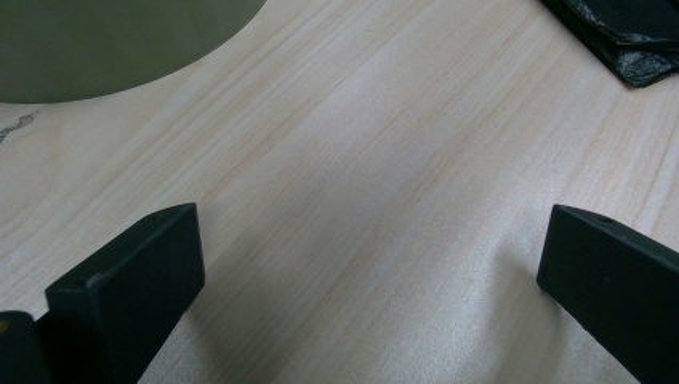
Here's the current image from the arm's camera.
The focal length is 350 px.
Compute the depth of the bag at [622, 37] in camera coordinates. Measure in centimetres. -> 13.4
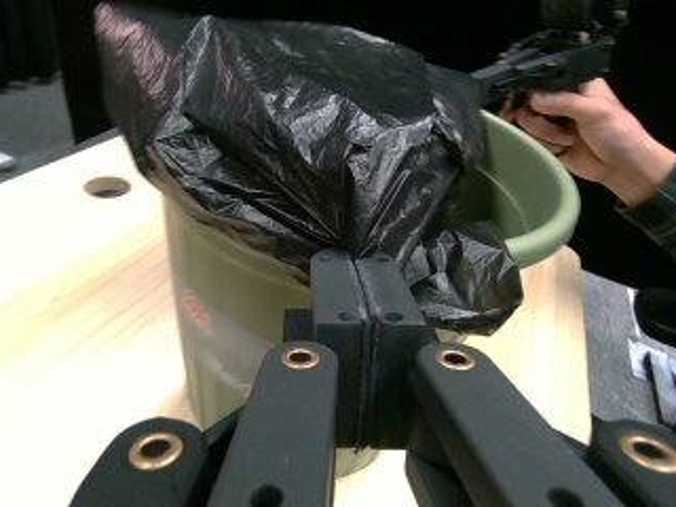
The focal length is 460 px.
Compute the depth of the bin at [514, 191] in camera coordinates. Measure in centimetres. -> 26.9
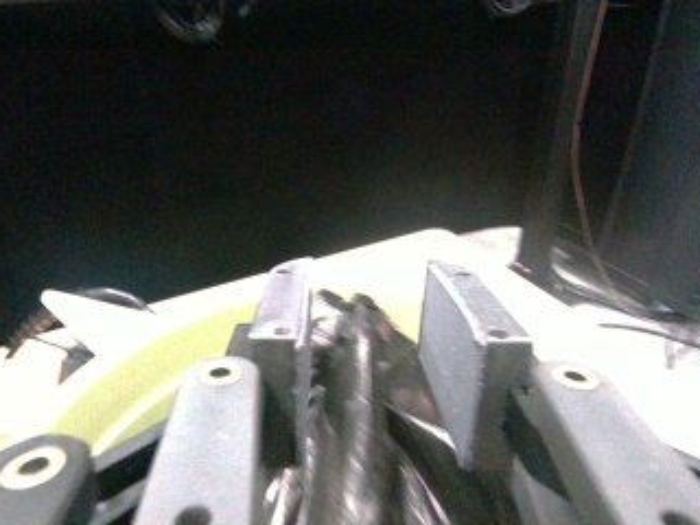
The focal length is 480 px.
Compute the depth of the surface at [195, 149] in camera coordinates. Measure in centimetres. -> 110.7
